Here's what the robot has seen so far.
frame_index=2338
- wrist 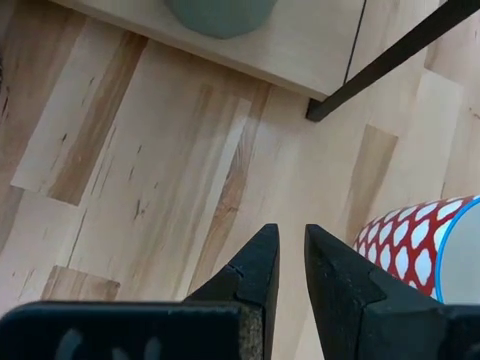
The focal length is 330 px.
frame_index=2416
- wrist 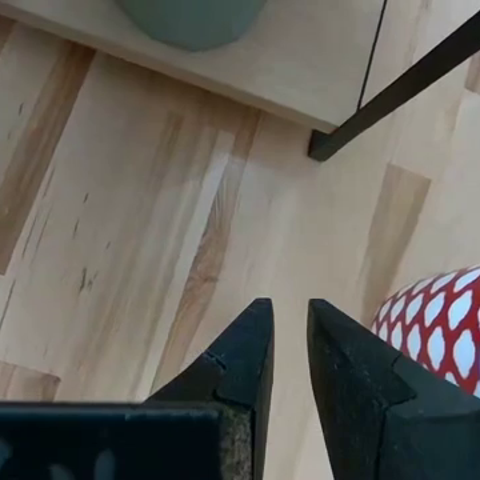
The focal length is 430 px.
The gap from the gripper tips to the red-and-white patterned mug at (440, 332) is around 0.093 m.
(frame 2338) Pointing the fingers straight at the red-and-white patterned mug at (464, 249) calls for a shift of 0.116 m to the right and 0.055 m down.
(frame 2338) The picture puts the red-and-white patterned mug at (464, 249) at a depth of 0.205 m.
